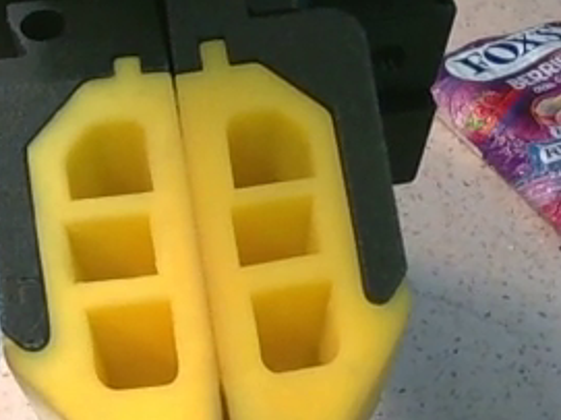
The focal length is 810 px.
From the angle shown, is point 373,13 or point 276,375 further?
point 373,13

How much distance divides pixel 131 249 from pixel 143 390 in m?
0.018

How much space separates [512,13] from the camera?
59.0cm

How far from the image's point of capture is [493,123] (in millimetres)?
462

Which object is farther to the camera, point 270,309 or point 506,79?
point 506,79

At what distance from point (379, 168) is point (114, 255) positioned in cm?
3.6

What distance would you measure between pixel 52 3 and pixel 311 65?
39mm

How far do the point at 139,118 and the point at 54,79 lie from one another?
14 millimetres

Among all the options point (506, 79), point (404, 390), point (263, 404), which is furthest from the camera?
point (506, 79)

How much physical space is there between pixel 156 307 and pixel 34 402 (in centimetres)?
2.0

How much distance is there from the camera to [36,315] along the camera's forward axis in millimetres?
97

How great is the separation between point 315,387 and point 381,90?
0.072 metres

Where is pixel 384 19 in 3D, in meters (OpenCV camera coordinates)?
(0.018, -0.033, 0.143)

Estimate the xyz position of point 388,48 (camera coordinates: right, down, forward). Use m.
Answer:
(0.019, -0.029, 0.148)

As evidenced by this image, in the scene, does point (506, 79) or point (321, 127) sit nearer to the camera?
point (321, 127)

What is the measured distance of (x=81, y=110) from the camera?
0.106 meters

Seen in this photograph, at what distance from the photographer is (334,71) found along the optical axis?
111mm

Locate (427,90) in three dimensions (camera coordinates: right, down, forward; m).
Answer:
(0.028, -0.023, 0.157)

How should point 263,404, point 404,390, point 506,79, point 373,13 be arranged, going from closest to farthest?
point 263,404 < point 373,13 < point 404,390 < point 506,79

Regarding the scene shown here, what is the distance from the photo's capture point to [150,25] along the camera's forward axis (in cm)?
11.3

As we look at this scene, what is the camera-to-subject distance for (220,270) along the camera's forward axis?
10.1 centimetres

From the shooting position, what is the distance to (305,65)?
0.111m

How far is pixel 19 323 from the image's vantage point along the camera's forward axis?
0.318 feet
